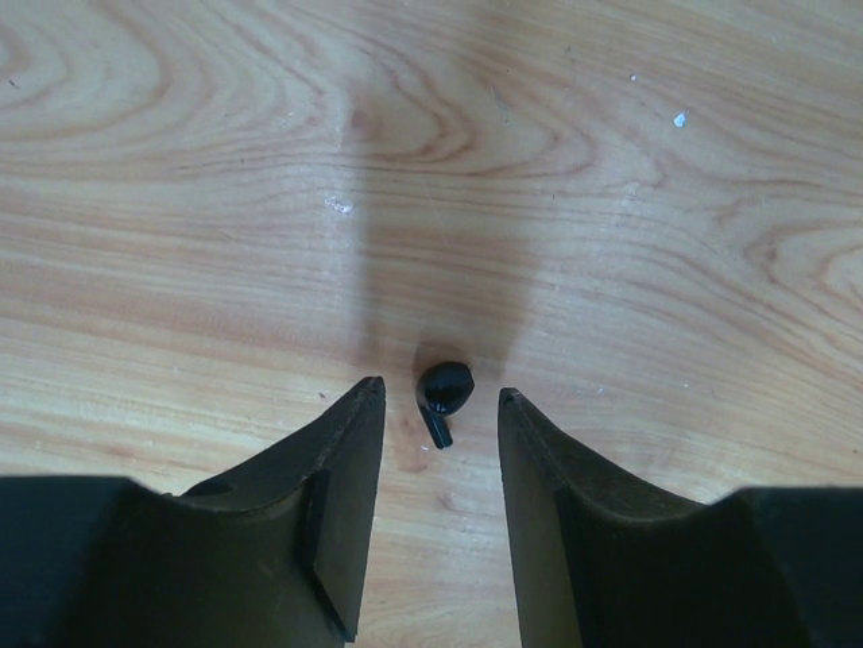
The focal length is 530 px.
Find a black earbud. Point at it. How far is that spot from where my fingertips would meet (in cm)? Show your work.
Where the fingertips would meet: pixel (437, 394), depth ≈ 14.9 cm
Black earbud: pixel (445, 388), depth ≈ 15.3 cm
Ahead = object depth − fingertip depth = 15.3 − 14.9 = 0.4 cm
Right of the fingertips ≈ 0.2 cm
Down from the fingertips ≈ -0.1 cm
Straight-line distance = √(ahead² + right² + down²) = √(0.4² + 0.2² + (-0.1)²) = 0.5 cm
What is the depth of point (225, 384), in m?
0.164
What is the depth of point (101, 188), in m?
0.133
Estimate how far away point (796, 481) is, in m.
0.178
